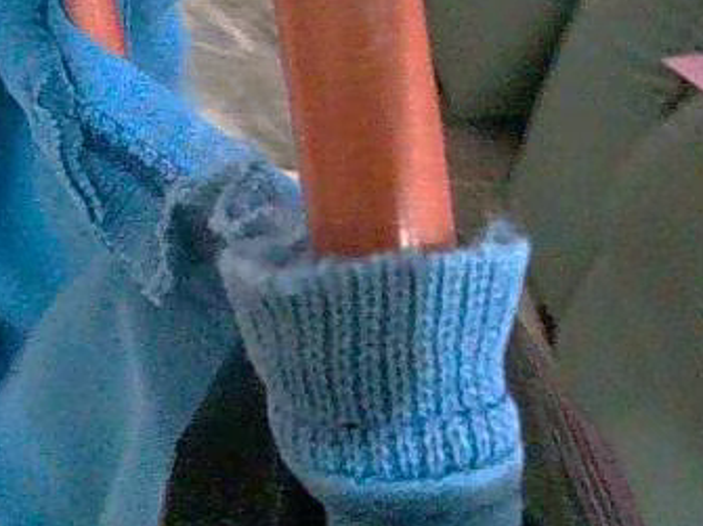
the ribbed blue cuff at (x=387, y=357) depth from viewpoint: 5.6 centimeters
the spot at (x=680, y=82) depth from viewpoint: 58.8 centimeters
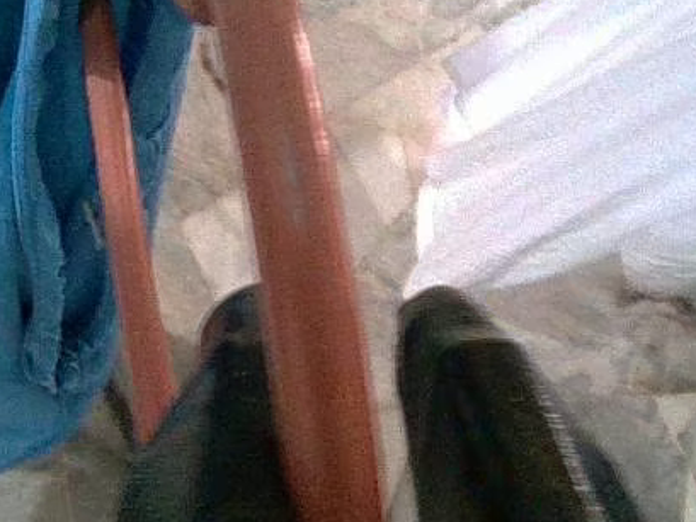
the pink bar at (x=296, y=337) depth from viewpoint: 6.1 centimeters
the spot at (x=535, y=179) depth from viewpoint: 78.6 centimeters
